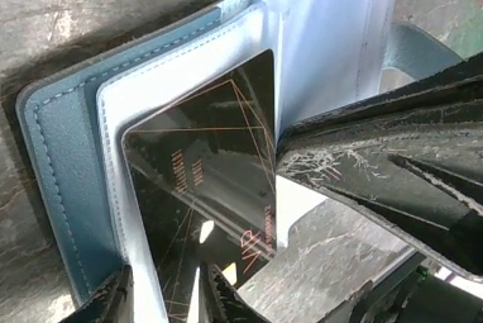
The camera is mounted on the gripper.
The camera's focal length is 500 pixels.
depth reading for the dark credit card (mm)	137
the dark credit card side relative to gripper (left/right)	right
